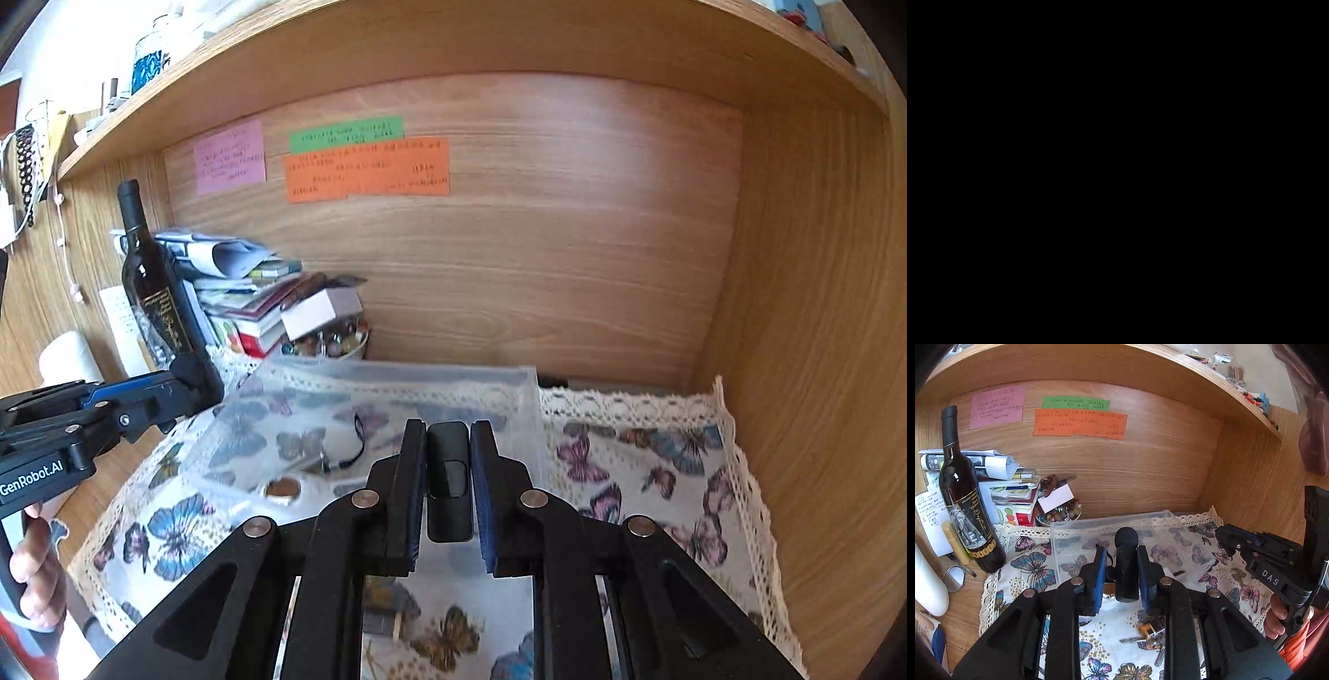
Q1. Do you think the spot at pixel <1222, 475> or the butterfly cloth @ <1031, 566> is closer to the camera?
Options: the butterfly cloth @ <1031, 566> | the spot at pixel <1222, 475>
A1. the butterfly cloth @ <1031, 566>

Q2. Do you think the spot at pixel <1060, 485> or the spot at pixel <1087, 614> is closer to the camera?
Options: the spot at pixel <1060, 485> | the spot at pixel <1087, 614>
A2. the spot at pixel <1087, 614>

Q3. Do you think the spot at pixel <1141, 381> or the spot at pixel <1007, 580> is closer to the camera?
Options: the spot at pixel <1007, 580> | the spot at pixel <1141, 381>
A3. the spot at pixel <1007, 580>

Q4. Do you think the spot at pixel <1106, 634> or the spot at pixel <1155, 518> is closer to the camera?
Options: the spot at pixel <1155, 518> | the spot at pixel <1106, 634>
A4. the spot at pixel <1106, 634>

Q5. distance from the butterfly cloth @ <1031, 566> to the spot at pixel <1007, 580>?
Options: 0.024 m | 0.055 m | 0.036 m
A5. 0.055 m

